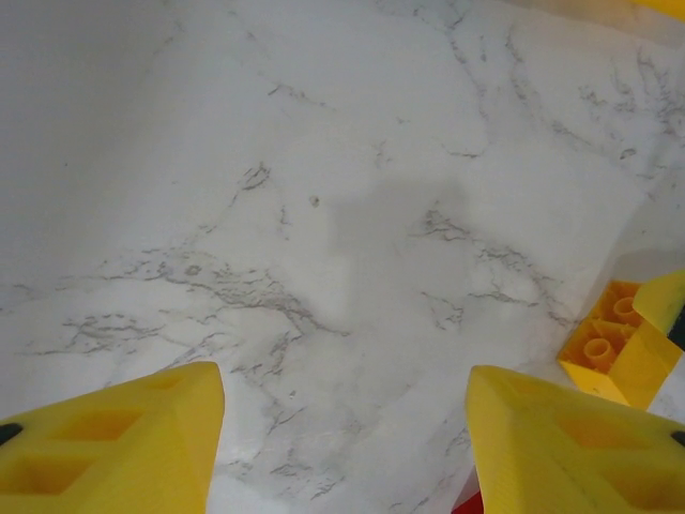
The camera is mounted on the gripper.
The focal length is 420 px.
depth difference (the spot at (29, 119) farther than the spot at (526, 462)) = 7.5 cm
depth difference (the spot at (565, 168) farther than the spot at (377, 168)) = 4.3 cm
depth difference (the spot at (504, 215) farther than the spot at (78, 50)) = 7.3 cm
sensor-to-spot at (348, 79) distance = 18.3 cm
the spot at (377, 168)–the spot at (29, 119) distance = 13.2 cm
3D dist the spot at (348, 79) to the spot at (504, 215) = 10.6 cm
